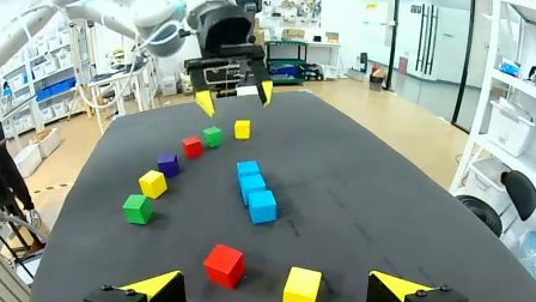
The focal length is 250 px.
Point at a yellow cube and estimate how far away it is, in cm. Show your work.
Location: (302, 287)
Edge pixels: (285, 285), (317, 293)
Apparent size = √((317 − 285)² + (293 − 285)²) = 33 px
True size ≈ 2.9 cm
Distance from the camera = focal length × true size ÷ apparent size = 250 × 2.9 ÷ 33 = 22.0 cm
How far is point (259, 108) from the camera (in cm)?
69.3
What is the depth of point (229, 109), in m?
0.685
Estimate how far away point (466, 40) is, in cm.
233.3
